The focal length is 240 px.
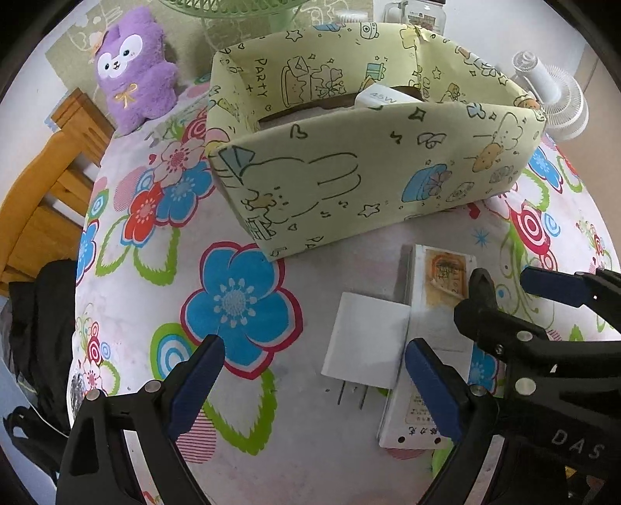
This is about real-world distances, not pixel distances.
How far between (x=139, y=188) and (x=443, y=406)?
31.5 centimetres

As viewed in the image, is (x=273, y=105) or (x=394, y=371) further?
(x=273, y=105)

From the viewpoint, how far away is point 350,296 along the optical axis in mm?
123

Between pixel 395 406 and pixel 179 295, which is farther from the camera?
pixel 179 295

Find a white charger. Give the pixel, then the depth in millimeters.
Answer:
(378, 98), 157 millimeters

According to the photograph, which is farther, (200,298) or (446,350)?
(200,298)

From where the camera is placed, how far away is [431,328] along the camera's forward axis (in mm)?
116

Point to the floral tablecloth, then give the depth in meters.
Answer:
(310, 458), 0.117 meters

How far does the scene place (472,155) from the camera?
0.092 metres

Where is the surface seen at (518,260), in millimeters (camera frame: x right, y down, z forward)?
(167, -9, 141)

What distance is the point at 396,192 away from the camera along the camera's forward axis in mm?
112

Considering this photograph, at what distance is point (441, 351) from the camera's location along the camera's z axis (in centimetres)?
11.2

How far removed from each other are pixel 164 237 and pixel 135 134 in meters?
0.258

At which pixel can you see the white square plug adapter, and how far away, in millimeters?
[367, 340], 116 millimeters

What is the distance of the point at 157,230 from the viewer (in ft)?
0.593

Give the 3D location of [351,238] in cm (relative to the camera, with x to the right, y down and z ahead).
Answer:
(2.6, -2.2, 15.8)

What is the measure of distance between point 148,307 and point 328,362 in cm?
14.8

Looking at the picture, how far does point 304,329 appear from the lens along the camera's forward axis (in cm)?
14.3

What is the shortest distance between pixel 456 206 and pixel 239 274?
163 millimetres

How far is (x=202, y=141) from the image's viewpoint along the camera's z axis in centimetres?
21.3
